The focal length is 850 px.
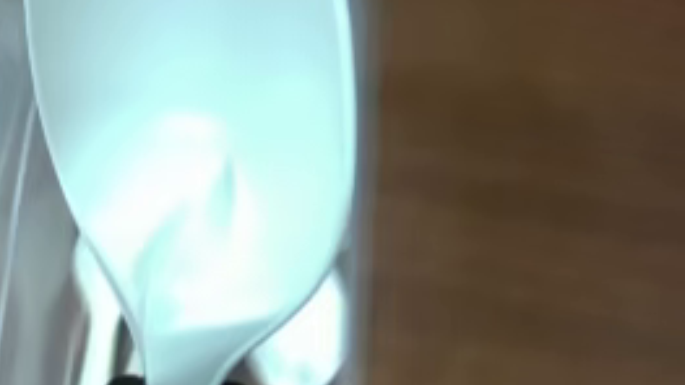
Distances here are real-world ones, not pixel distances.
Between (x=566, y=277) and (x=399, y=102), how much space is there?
95 mm

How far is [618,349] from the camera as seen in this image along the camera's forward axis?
1.144ft

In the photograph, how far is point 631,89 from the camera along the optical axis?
36.7 cm

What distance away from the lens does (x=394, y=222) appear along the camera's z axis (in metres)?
0.361

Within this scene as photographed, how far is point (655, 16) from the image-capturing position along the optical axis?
1.222ft

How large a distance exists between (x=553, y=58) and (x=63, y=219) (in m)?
0.222

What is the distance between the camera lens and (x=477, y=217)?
36.0cm

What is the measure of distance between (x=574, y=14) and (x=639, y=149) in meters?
0.062

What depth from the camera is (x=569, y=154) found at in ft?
1.191

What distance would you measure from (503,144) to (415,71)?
0.047 meters

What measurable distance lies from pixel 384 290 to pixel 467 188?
0.176 feet

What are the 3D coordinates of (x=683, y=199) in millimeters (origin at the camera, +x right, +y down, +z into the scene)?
(129, 1, 358)

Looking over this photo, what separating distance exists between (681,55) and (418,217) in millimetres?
124

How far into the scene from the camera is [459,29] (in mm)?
375

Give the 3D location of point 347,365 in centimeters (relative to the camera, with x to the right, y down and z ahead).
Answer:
(0.0, 6.8, 35.1)

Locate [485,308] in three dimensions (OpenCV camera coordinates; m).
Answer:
(0.054, 0.044, 0.353)

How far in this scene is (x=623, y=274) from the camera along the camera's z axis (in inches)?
13.93

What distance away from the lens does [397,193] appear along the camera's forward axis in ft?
1.191
